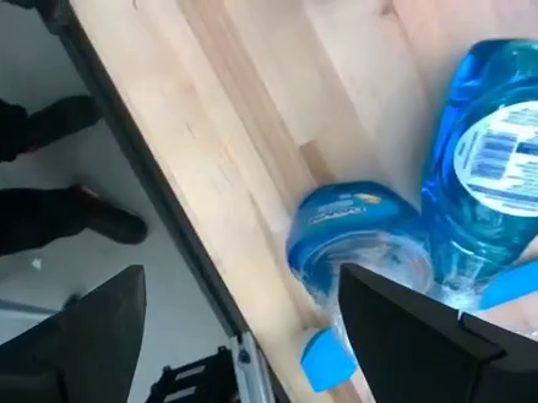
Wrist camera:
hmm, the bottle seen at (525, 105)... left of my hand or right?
right
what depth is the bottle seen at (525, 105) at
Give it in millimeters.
201 millimetres
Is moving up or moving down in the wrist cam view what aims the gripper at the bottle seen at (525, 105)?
up
